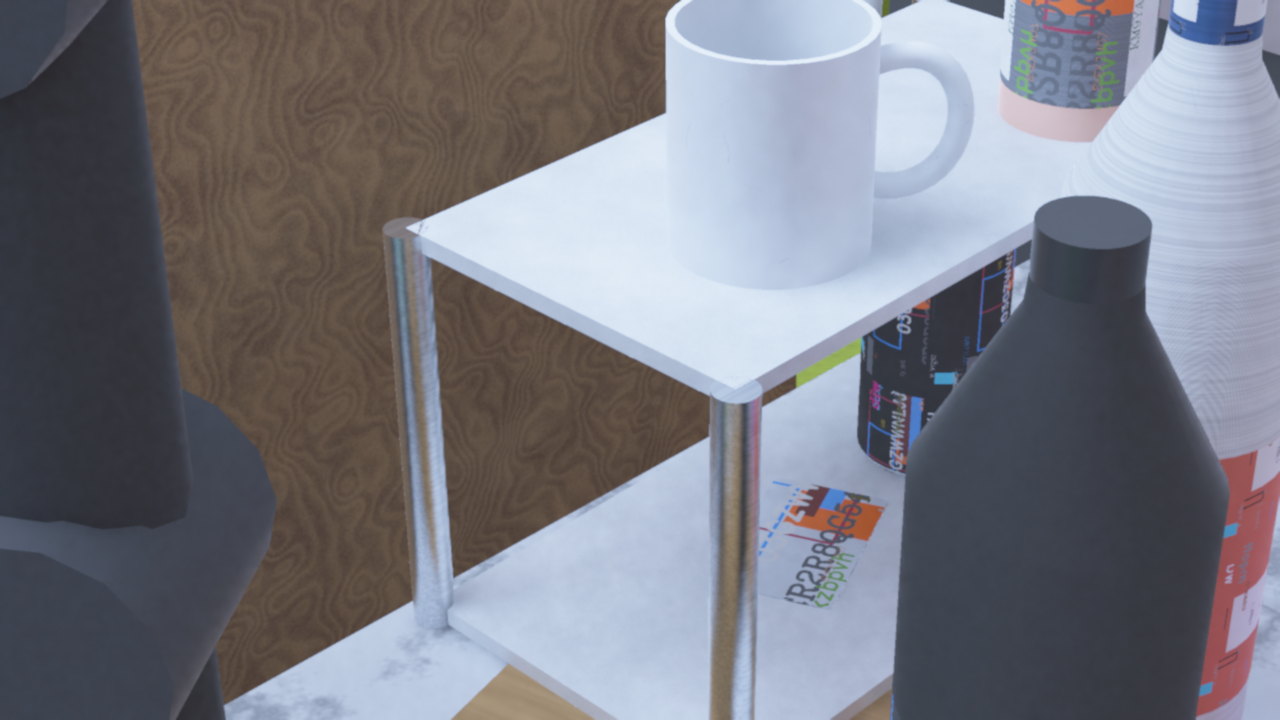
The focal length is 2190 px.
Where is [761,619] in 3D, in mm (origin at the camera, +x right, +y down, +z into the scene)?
(51, 108, 913)

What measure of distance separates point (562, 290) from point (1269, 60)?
3.125 m

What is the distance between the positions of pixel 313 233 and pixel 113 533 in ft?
1.661

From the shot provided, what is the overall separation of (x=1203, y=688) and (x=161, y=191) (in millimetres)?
519

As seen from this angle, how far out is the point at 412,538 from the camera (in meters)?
0.902

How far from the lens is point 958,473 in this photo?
581mm

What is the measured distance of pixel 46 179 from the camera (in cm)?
54.3

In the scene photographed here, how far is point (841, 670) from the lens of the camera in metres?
0.884

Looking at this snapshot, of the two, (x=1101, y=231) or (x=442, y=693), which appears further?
(x=442, y=693)

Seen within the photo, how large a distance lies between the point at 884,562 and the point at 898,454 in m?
0.065

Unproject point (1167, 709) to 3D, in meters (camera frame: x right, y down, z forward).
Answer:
(0.145, 0.096, 0.600)

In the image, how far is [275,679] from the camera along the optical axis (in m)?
0.898

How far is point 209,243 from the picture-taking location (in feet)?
3.438

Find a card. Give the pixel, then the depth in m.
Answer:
(812,540), 0.960 m

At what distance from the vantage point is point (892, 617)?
91.3 centimetres

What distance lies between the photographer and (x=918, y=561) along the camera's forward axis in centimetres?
59.9

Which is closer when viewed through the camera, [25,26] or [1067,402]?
[25,26]

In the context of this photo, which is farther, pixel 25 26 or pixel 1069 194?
pixel 1069 194
